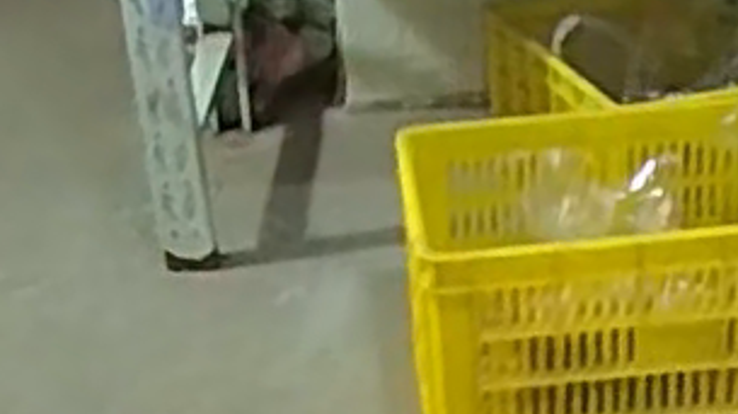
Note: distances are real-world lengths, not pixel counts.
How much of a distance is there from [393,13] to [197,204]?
698 millimetres

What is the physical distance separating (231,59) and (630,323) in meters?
1.206

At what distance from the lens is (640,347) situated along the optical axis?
1.492m

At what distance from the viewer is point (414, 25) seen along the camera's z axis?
2.527 metres

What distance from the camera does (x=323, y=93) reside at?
264.6cm

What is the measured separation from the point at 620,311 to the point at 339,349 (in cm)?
40.1

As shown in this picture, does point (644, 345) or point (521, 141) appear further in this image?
point (521, 141)

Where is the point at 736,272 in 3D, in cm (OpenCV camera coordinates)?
(37.2, 6.6, 147.3)

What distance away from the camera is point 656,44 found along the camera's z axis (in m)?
2.190

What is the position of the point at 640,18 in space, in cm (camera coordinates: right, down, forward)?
(40.2, -28.0, 216.3)

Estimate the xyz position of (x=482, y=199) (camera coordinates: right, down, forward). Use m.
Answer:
(0.136, -0.009, 1.728)

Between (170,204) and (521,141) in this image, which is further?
(170,204)

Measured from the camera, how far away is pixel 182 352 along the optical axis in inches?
71.43

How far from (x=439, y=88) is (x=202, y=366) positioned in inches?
40.04

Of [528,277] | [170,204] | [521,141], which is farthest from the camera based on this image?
[170,204]

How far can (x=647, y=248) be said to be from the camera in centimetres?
145.1

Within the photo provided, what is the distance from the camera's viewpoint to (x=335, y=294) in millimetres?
1902

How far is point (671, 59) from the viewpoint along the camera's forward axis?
2210mm

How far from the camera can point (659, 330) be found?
1490 mm

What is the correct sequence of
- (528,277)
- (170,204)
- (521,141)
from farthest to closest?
(170,204) → (521,141) → (528,277)

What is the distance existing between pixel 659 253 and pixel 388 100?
3.713 feet

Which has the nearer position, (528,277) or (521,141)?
(528,277)

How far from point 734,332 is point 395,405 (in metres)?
0.381
